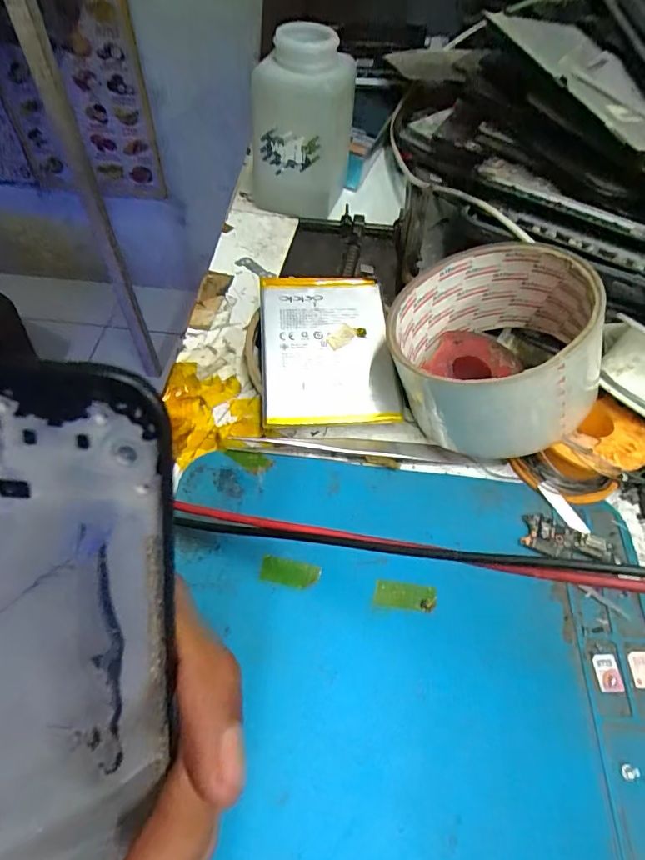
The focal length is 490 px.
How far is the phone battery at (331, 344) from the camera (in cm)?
23.9
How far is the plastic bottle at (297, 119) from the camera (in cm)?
30.9
